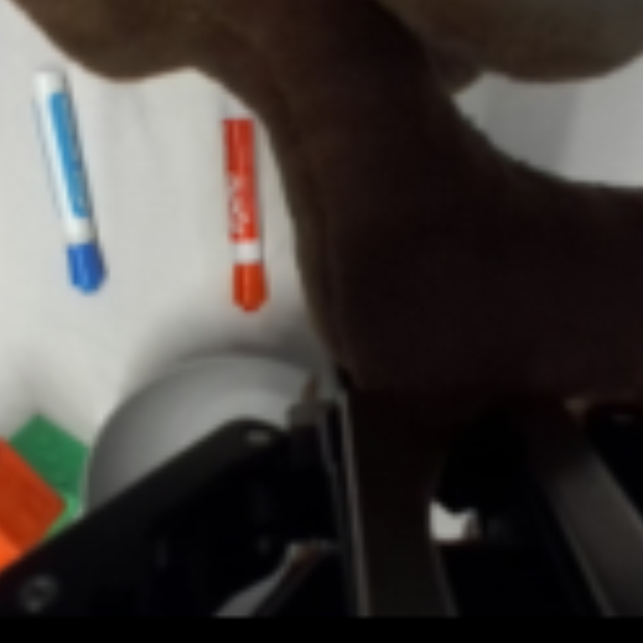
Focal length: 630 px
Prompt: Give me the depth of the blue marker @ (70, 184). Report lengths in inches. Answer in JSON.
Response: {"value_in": 13.0}

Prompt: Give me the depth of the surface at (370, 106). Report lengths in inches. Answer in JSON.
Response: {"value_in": 4.6}

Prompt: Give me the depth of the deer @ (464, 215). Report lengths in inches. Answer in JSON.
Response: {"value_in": 4.7}

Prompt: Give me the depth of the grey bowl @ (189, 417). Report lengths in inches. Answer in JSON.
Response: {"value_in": 14.7}

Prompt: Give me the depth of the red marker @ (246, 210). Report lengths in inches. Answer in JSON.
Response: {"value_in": 13.1}

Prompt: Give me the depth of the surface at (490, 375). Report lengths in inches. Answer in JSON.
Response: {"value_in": 4.7}

